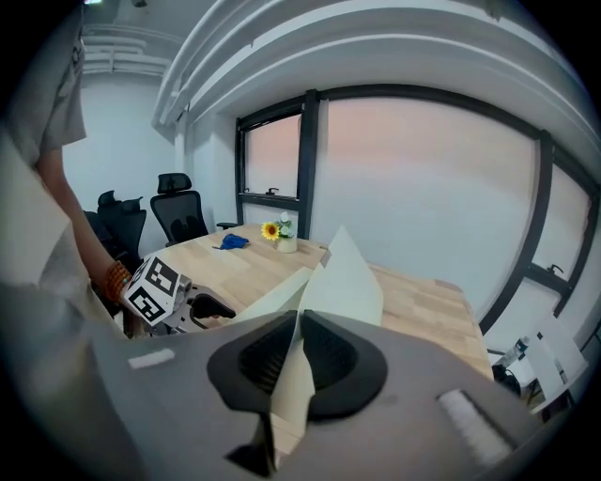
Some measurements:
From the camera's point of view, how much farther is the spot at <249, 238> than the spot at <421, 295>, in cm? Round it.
40

